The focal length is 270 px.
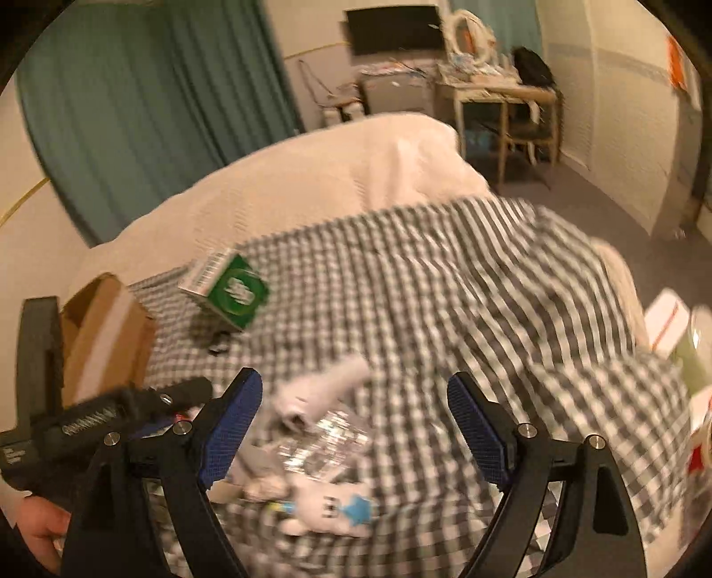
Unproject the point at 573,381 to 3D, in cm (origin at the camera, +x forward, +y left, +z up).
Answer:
(14.4, -15.6, -6.0)

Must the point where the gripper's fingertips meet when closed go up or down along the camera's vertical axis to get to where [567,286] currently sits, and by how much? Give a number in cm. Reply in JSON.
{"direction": "up", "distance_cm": 4.7}

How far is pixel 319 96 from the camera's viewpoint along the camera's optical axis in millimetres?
1707

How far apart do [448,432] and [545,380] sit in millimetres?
92

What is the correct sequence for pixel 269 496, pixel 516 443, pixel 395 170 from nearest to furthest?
pixel 516 443 < pixel 269 496 < pixel 395 170

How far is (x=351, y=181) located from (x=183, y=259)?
14.44 inches

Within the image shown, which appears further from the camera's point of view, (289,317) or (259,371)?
(289,317)

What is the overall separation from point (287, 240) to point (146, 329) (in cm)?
28.7

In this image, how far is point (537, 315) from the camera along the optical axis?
207mm

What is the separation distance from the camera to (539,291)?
0.696ft

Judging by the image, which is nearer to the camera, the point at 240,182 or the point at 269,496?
the point at 269,496

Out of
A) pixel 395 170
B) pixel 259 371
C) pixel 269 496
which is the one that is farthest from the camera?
pixel 395 170

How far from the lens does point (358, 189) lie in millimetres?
472

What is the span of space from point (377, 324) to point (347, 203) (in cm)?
24.9

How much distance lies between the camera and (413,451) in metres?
0.205

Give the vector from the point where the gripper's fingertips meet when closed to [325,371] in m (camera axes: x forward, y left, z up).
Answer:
(0.123, 0.030, -0.033)

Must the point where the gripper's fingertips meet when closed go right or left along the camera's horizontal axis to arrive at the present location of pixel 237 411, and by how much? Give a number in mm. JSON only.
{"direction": "left", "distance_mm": 44}

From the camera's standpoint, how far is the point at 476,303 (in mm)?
291

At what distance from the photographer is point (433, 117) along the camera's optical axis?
1.681 metres

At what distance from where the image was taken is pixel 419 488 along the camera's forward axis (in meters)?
0.182

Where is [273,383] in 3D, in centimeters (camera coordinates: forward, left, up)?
(28.2, 9.0, -9.4)

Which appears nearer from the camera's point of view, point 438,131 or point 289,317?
point 289,317

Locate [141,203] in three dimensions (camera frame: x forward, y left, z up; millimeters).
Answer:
(1166, 1250, 550)

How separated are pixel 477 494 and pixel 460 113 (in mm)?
2049

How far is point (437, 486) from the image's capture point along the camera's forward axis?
178 mm

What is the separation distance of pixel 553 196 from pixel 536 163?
54.8cm

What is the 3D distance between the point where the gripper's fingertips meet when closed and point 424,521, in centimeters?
12.7
